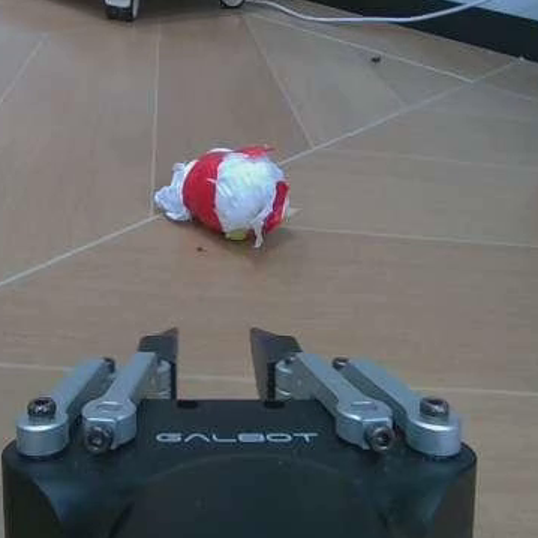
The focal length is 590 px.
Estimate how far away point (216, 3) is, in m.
1.045
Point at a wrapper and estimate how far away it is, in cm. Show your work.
Position in the image: (225, 192)
Endpoints: (173, 169), (290, 207)
Apparent size = √((290 - 173)² + (207 - 169)²) = 123 px
Physical size ≈ 7.9 cm
Distance from the camera = focal length · physical size / apparent size = 590 · 7.9 / 123 = 37.9 cm
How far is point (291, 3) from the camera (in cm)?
112.8
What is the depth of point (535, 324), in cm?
33.8
